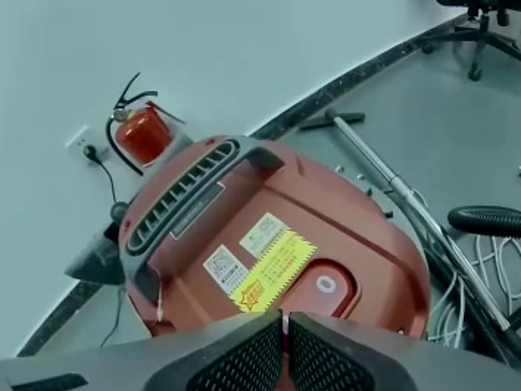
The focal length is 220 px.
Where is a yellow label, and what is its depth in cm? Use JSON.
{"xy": [289, 253], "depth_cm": 13.6}
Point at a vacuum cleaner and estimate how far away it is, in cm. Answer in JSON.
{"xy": [243, 224], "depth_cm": 15.4}
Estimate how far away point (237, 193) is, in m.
0.17
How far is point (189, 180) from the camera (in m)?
0.14
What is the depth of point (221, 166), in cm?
13.8
